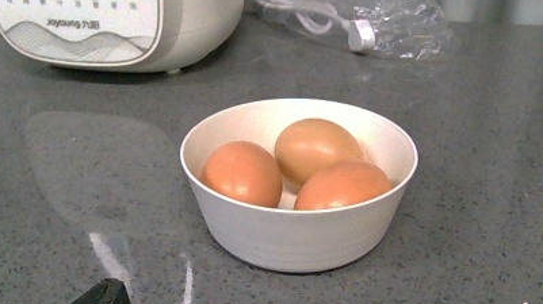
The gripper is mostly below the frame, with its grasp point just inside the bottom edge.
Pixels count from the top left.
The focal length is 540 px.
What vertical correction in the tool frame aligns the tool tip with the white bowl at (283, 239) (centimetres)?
Go 7.4 centimetres down.
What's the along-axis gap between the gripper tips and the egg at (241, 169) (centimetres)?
The egg at (241, 169) is 15.7 centimetres ahead.
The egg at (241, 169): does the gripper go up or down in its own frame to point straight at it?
It's down.
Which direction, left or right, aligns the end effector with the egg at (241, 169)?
Left.
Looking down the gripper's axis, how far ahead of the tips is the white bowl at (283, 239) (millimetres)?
116 millimetres along the approach axis.
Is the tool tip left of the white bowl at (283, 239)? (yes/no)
no
